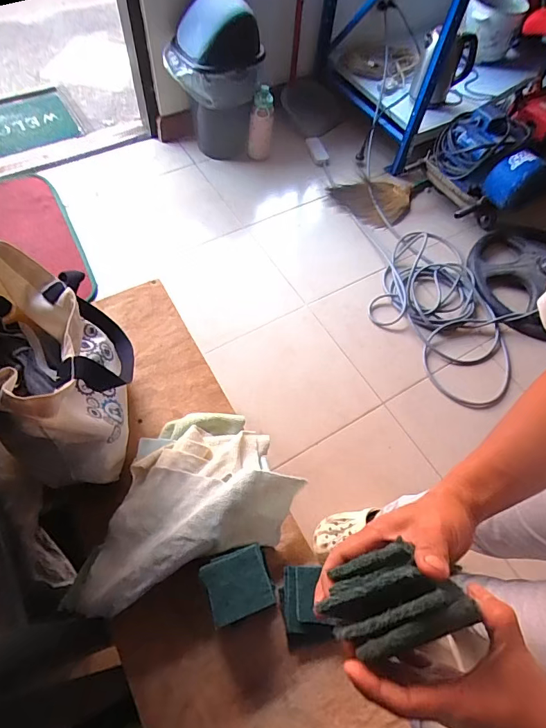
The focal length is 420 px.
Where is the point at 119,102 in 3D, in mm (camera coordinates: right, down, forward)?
(-667, -1137, 1819)

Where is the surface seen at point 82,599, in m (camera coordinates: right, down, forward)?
(-0.259, 0.321, 0.583)

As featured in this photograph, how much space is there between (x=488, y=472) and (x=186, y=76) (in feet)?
5.088

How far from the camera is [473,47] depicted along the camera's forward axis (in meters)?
1.779

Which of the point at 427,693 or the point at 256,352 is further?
the point at 256,352

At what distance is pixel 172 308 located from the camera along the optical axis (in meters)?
0.882

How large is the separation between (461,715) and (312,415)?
0.953 m

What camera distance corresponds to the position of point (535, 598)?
599 millimetres

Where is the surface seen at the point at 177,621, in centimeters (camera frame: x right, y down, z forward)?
(-13.8, 37.0, 61.6)

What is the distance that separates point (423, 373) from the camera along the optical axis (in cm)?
130.3

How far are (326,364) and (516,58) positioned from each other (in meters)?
2.042

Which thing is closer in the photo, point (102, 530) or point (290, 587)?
point (290, 587)

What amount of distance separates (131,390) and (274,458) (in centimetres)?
48.9

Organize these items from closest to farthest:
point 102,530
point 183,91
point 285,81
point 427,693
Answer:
point 427,693 → point 102,530 → point 183,91 → point 285,81

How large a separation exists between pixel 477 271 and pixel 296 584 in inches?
50.38

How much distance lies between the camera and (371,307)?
1392 millimetres

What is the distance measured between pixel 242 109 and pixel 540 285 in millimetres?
1166

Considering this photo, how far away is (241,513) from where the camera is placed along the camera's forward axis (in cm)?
61.2

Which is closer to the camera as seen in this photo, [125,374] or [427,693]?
[427,693]

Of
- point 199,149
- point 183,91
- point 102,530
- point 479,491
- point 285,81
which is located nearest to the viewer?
point 479,491

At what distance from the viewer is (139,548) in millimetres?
594

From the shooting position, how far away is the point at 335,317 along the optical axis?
4.501 ft

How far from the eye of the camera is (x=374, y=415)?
121.8 centimetres
